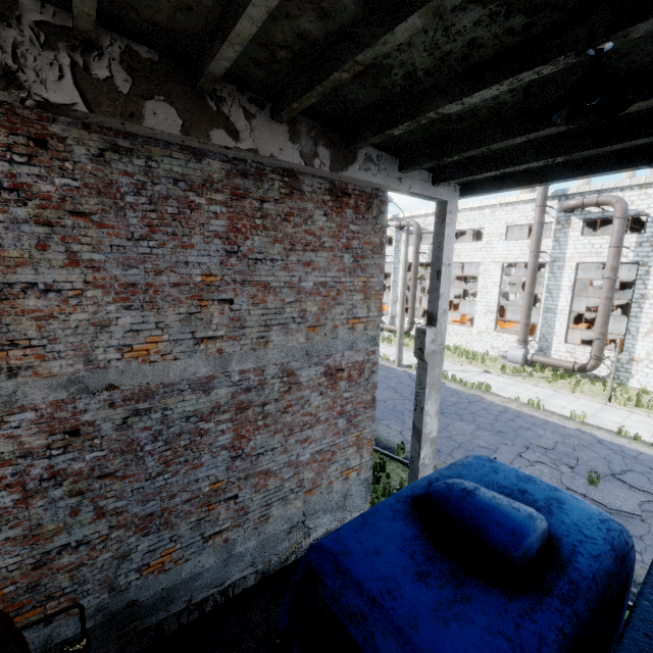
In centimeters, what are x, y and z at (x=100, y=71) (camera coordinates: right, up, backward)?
(-228, 257, -329)

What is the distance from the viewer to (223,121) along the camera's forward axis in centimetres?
405

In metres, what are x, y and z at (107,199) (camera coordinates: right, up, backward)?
(-2.75, 1.59, -4.10)

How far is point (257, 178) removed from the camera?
5.18 metres

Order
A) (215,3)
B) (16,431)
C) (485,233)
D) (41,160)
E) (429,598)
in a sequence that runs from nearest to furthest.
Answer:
1. (429,598)
2. (215,3)
3. (41,160)
4. (16,431)
5. (485,233)

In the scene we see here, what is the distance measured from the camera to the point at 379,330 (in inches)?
290

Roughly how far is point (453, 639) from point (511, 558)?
2.55 feet

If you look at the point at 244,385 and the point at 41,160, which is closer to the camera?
the point at 41,160

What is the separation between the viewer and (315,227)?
19.6 feet

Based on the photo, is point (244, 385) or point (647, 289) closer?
point (244, 385)

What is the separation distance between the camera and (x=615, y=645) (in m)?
2.13

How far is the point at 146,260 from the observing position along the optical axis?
4.45 meters

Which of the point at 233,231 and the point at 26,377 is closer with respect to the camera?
the point at 26,377

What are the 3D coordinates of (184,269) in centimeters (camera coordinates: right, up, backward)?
(-207, 82, -475)

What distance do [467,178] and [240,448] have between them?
20.8ft

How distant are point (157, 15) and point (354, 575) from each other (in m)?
5.33

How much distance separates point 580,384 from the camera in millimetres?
17234

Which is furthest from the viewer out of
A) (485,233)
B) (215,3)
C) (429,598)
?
(485,233)

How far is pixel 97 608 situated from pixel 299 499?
346cm

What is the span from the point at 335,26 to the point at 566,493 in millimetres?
5365

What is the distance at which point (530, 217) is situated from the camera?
865 inches

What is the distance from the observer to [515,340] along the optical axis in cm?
2334

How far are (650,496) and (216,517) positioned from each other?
38.6 feet
